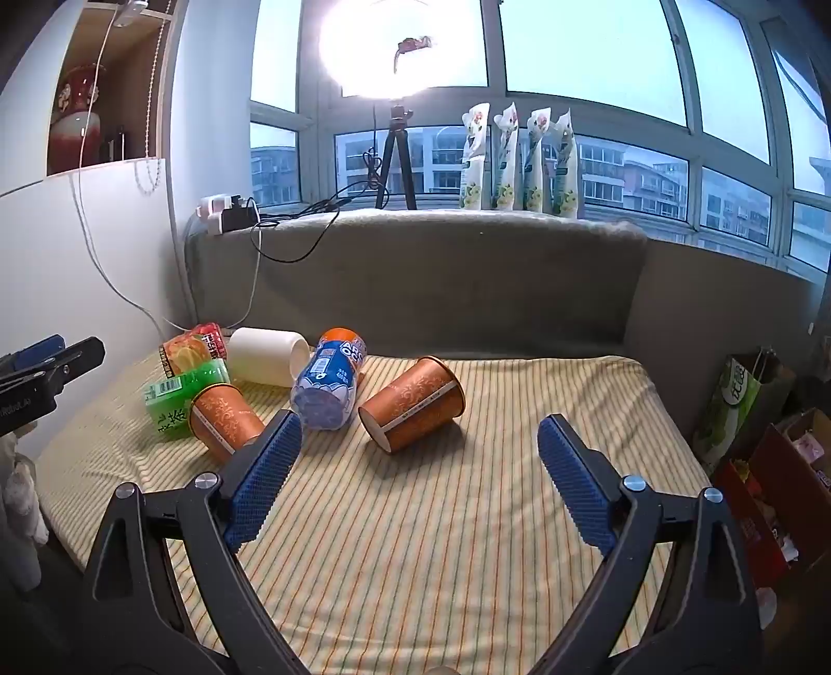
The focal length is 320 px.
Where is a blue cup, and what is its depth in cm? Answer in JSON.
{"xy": [329, 384], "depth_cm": 29.4}
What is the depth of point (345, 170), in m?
1.166
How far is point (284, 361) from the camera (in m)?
0.354
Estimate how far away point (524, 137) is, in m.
0.522
